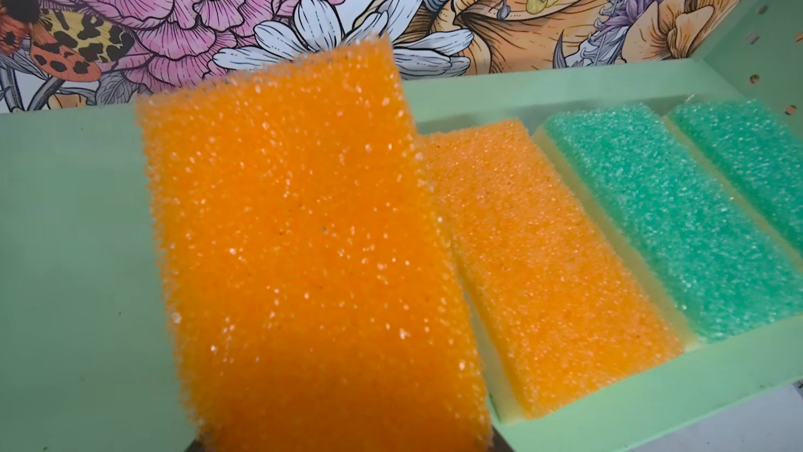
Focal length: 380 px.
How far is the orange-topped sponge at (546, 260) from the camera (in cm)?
15.2
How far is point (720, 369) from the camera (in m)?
0.16
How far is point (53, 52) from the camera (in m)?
0.35
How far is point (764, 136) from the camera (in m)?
0.21
